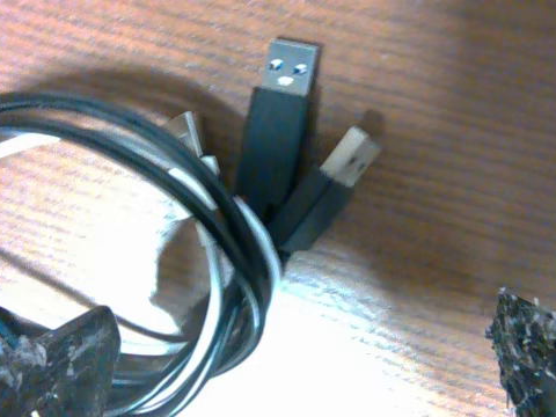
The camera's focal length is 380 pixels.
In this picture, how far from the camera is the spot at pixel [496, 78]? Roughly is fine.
The spot at pixel [496, 78] is at a depth of 3 inches.

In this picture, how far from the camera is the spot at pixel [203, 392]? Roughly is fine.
The spot at pixel [203, 392] is at a depth of 5 inches.

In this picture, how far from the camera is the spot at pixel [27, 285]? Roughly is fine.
The spot at pixel [27, 285] is at a depth of 5 inches.

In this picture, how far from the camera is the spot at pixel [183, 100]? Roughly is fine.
The spot at pixel [183, 100] is at a depth of 4 inches.

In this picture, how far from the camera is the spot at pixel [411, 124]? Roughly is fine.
The spot at pixel [411, 124] is at a depth of 4 inches.

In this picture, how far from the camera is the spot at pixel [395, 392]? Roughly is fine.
The spot at pixel [395, 392] is at a depth of 4 inches.

